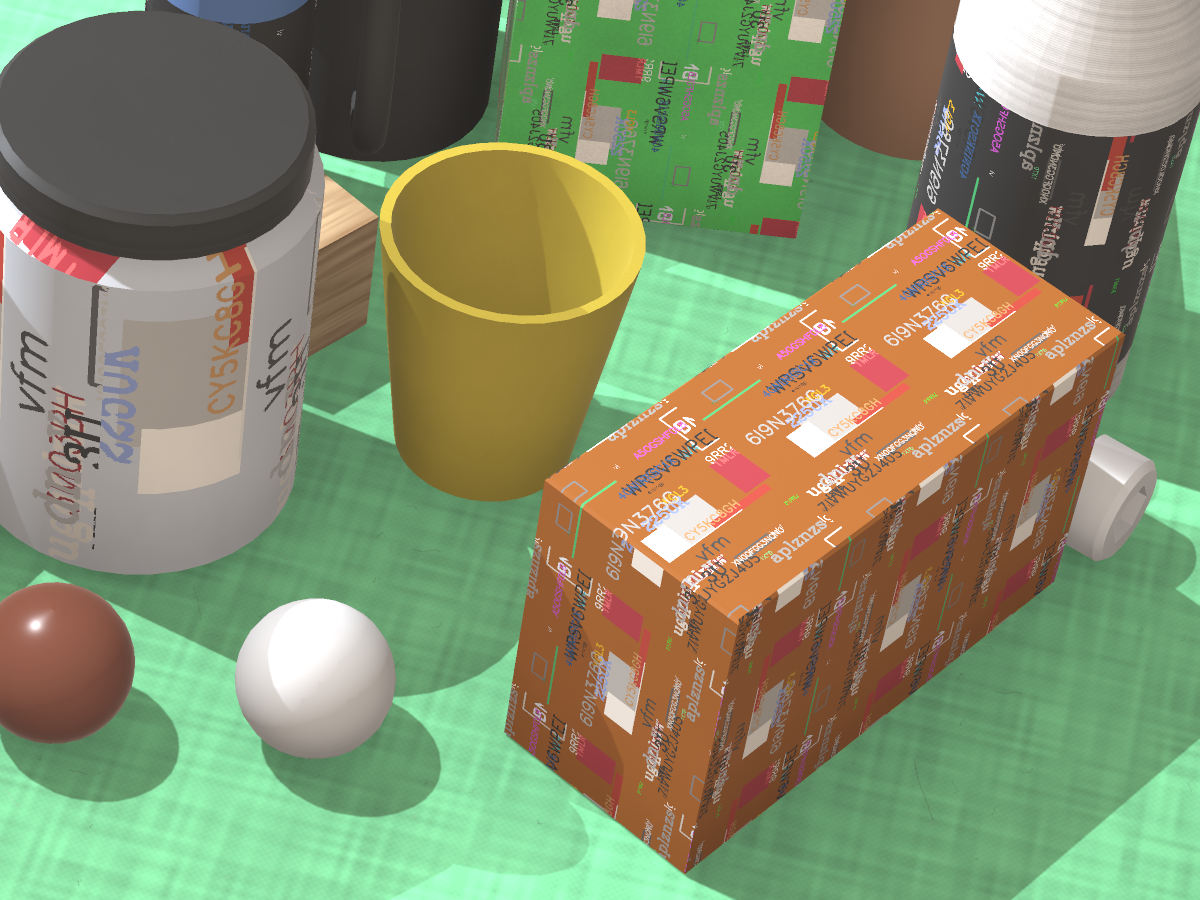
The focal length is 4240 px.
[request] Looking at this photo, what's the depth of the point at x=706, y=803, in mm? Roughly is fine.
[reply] In this image, the depth of the point at x=706, y=803 is roughly 1032 millimeters.
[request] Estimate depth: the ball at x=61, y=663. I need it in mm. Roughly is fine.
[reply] In this image, the depth of the ball at x=61, y=663 is roughly 1026 millimeters.
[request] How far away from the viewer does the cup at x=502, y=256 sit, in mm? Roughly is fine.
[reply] The picture puts the cup at x=502, y=256 at a depth of 1137 millimeters.
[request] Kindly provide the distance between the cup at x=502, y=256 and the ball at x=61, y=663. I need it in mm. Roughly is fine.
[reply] Going straight from the cup at x=502, y=256 to the ball at x=61, y=663 covers 184 millimeters.
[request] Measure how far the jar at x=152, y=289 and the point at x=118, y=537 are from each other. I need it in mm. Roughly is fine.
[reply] The direct distance between the jar at x=152, y=289 and the point at x=118, y=537 works out to 87 millimeters.
